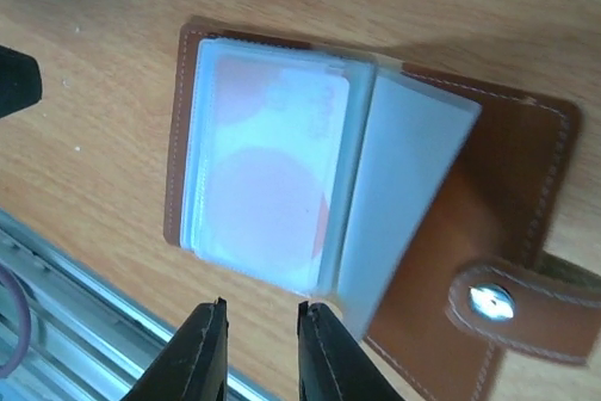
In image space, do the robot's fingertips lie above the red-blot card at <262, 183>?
no
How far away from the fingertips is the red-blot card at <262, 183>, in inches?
3.8
